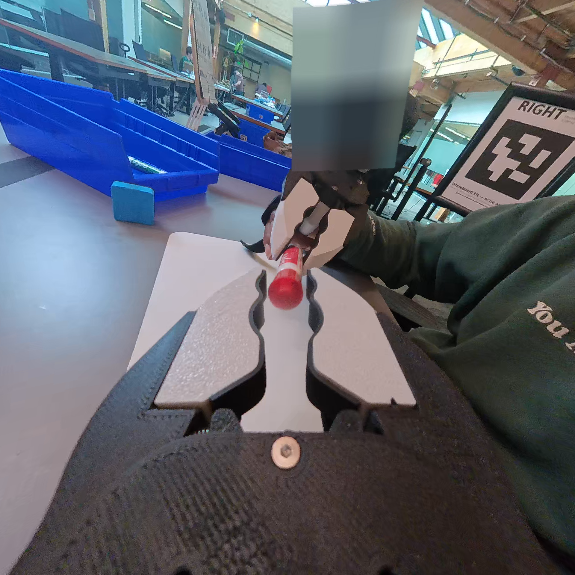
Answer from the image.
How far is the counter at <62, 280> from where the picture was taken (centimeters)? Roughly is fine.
23 centimeters.
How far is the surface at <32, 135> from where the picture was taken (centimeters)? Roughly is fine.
38 centimeters.
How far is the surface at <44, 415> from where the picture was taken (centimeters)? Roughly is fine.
15 centimeters.
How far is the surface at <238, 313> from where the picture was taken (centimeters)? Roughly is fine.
9 centimeters.
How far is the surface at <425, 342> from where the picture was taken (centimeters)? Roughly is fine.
34 centimeters.
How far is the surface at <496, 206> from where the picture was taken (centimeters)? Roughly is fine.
38 centimeters.
